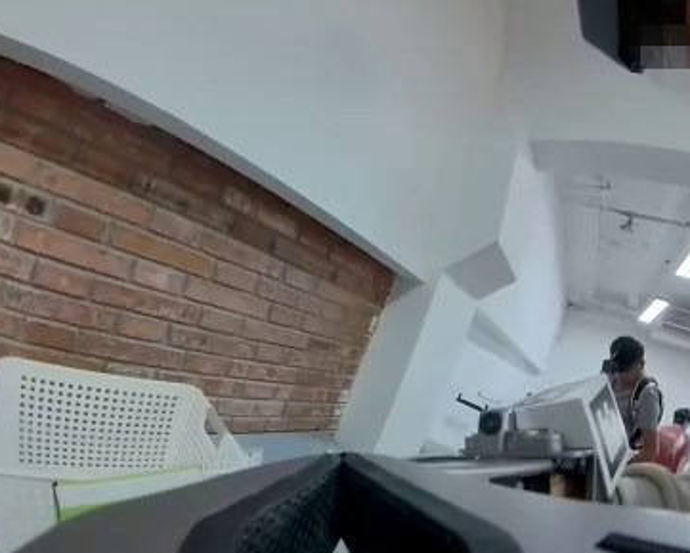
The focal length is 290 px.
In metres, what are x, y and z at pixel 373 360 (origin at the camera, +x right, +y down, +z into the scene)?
(0.111, 0.322, 1.069)

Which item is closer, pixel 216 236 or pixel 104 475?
pixel 104 475

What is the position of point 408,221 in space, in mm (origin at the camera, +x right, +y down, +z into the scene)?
(198, -178, 904)

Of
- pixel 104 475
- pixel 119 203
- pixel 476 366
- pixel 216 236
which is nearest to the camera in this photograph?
pixel 104 475

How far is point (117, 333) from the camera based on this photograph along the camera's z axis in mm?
514

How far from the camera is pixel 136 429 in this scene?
41.8cm

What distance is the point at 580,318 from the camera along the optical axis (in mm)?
4618

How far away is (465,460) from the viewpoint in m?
0.166

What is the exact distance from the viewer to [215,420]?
0.424 m

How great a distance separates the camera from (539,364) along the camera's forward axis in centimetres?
367.1

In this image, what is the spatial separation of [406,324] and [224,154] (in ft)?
2.635

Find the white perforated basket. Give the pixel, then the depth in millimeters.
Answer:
(83, 444), 347 millimeters

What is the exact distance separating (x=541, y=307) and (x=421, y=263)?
2553mm

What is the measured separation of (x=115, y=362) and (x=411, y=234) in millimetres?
890

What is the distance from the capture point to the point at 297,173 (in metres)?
0.615

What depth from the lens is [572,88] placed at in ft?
3.268

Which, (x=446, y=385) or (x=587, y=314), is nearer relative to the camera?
(x=446, y=385)

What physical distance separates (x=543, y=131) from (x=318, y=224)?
104.3cm
